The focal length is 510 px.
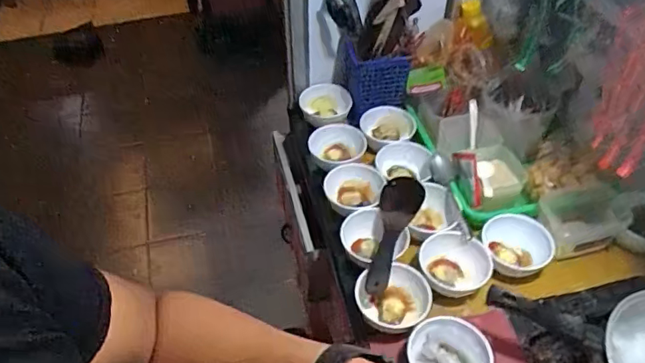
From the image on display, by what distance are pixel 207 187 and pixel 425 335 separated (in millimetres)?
733

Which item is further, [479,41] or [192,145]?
[192,145]

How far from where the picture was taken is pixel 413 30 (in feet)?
2.907

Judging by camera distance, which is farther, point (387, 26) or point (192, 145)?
point (192, 145)

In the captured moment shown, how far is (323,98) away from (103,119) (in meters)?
0.469

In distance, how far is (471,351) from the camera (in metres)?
0.588

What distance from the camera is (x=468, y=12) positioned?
0.875 m

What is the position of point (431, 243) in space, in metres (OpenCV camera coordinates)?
(0.151, 0.086, 0.707)

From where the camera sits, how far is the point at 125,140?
113.4cm

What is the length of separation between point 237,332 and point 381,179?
16.97 inches

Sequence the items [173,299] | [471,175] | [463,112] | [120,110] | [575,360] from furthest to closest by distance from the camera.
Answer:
[120,110]
[463,112]
[471,175]
[575,360]
[173,299]

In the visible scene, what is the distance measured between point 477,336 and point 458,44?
486 mm

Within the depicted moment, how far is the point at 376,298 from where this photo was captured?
0.676 meters

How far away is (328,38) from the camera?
87.2 centimetres

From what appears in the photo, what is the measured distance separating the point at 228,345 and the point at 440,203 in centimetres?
46.0

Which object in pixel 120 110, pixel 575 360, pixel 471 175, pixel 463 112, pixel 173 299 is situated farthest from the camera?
pixel 120 110

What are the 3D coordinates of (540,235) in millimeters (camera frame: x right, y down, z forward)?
(307, 75, 721)

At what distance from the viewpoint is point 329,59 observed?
90.1 centimetres

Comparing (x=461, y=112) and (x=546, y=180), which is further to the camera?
(x=461, y=112)

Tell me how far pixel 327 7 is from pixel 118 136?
568 millimetres

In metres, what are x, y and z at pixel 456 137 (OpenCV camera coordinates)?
(0.221, -0.072, 0.844)

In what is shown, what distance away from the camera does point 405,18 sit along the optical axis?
0.841 meters

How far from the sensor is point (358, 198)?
79.7 centimetres
